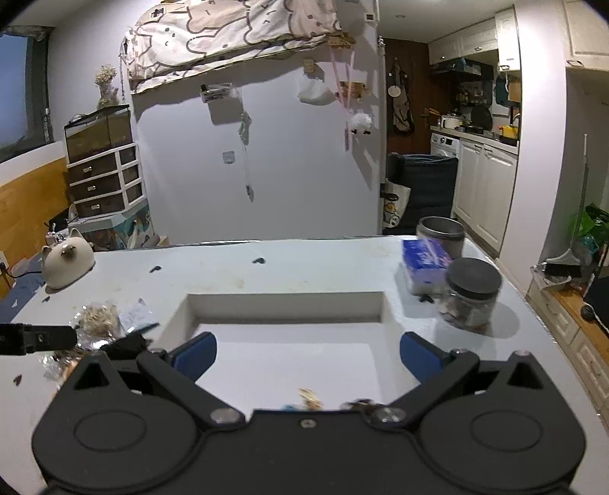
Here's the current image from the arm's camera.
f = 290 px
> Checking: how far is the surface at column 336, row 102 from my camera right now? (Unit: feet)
3.4
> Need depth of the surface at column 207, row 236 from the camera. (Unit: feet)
4.4
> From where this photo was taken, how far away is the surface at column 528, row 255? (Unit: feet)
4.6
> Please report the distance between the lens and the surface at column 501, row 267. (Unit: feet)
5.7
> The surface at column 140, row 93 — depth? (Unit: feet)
3.1
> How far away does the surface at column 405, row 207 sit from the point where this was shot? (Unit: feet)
4.3
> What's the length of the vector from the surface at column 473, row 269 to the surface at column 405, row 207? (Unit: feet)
3.2
